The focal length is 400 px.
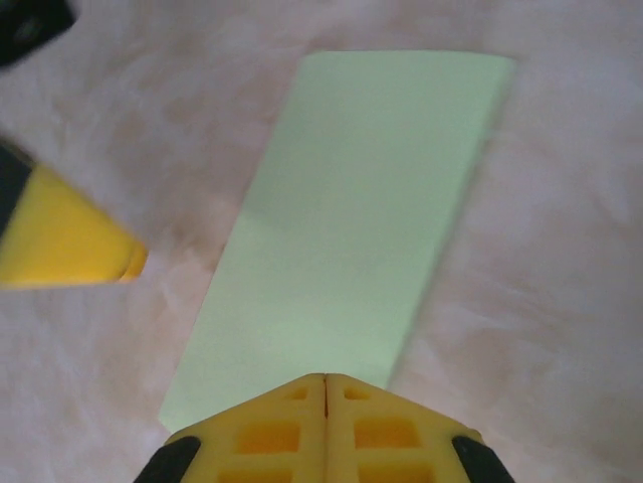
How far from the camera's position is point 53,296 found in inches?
9.91

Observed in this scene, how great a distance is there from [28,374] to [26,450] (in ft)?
0.143

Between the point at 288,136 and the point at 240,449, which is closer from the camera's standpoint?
the point at 240,449

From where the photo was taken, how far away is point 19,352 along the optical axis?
0.841 ft

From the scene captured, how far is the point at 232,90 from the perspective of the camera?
215 mm

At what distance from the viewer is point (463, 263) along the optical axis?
0.143 meters

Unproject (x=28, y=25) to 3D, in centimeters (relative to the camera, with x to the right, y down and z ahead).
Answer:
(-11.5, -8.6, 15.3)

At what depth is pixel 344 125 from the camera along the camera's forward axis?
17.7 cm

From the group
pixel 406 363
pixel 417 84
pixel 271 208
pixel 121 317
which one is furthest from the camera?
pixel 121 317

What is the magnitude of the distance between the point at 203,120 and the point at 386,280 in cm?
14.0

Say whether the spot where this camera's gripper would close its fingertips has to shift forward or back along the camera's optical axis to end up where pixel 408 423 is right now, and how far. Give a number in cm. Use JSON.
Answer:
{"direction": "back", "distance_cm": 2.4}

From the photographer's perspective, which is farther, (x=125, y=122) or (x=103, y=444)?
(x=125, y=122)

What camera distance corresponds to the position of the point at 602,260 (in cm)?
12.4

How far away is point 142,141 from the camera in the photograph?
0.794 feet

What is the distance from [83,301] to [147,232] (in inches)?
2.44

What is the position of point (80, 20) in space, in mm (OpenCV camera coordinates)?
(-190, -178, 309)

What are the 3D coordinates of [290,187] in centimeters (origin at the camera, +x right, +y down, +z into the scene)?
(-1.4, -2.7, 18.4)

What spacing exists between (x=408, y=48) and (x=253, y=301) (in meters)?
0.131

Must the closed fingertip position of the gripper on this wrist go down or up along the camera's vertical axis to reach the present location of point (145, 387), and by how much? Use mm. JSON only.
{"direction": "down", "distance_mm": 37}

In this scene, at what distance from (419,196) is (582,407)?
0.087 meters

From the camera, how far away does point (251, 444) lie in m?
0.072

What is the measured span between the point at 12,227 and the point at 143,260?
0.219 ft

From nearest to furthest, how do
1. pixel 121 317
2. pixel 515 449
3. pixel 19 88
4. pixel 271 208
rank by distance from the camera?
1. pixel 515 449
2. pixel 271 208
3. pixel 121 317
4. pixel 19 88

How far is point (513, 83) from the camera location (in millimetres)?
147

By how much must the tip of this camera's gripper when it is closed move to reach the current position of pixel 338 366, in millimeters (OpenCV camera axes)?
(6, 12, 63)

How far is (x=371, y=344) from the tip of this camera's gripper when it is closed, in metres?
0.061

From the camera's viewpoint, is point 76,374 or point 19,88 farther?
point 19,88
